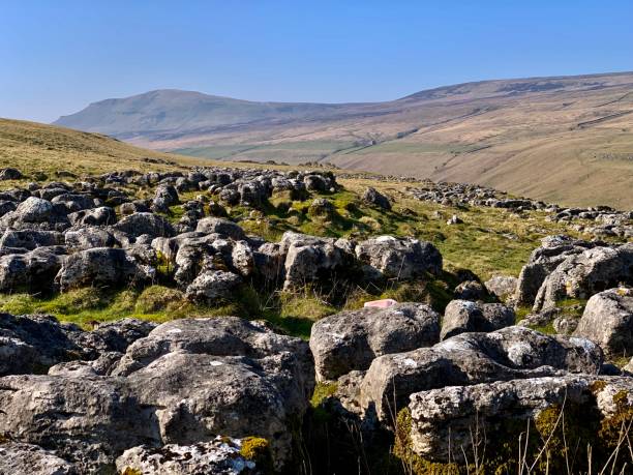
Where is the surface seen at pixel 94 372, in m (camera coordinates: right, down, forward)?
(-3.94, 2.39, 9.62)

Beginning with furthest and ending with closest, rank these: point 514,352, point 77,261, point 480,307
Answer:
point 77,261 > point 480,307 > point 514,352

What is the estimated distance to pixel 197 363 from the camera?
27.8ft

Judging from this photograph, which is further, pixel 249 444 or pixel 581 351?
pixel 581 351

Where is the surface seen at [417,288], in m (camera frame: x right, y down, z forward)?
(4.31, 2.17, 23.17)

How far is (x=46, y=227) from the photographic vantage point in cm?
3027

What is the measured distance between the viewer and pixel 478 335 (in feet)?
37.9

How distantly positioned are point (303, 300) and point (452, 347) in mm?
11375

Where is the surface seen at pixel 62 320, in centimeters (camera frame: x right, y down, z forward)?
(-870, 284, 1858)

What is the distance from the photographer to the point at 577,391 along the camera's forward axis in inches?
325

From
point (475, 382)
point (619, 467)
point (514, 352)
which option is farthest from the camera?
point (514, 352)

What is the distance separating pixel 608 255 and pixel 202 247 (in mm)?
16762

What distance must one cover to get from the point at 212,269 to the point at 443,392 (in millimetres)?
14409

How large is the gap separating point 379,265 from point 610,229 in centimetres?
3883

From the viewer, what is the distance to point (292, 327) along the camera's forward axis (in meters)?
19.7

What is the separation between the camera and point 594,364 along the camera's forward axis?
11672 millimetres

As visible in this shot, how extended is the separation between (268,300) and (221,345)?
32.4 ft

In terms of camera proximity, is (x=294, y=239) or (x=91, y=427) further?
(x=294, y=239)

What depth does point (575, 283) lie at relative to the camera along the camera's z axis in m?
21.8

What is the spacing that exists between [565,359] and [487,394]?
4509mm

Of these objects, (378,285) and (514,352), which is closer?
(514,352)

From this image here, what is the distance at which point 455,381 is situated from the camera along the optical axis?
365 inches

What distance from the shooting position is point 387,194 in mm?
74000
